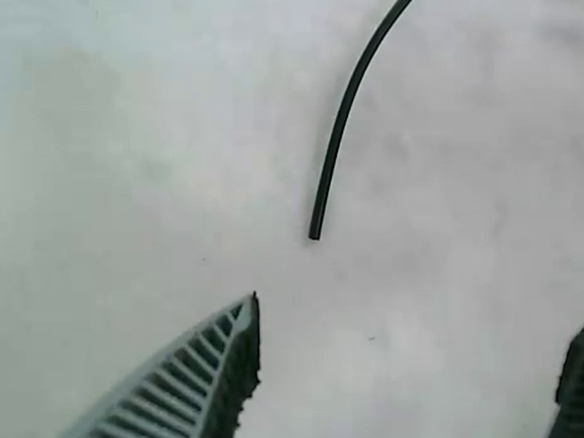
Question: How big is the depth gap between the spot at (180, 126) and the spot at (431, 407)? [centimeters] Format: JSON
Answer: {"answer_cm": 2.7}

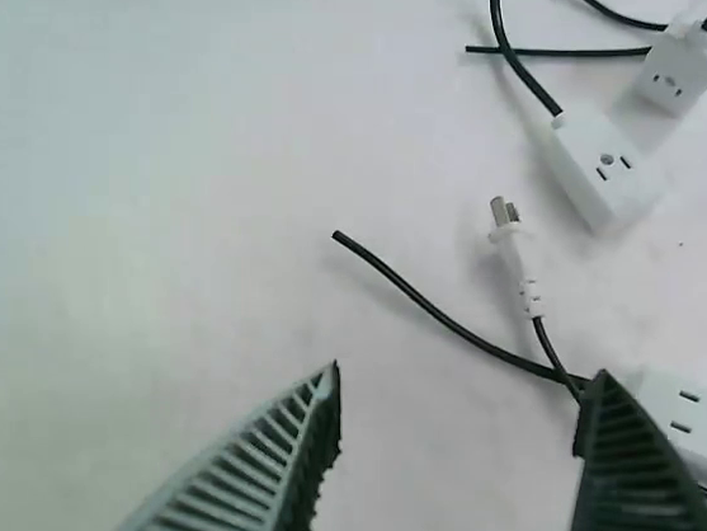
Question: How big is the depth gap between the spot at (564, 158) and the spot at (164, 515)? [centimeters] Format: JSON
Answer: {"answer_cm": 16.6}

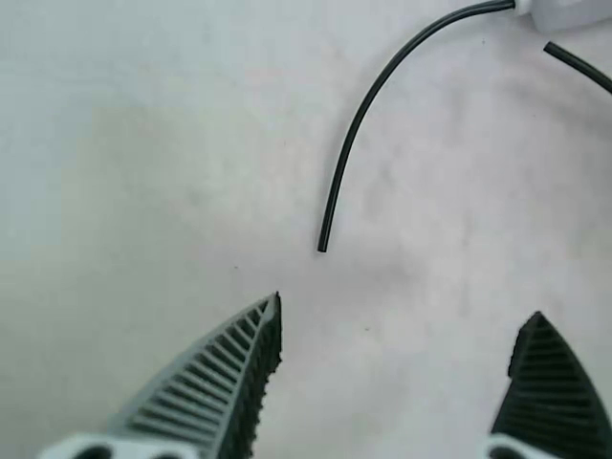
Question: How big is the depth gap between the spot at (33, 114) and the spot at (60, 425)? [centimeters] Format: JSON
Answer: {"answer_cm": 2.8}

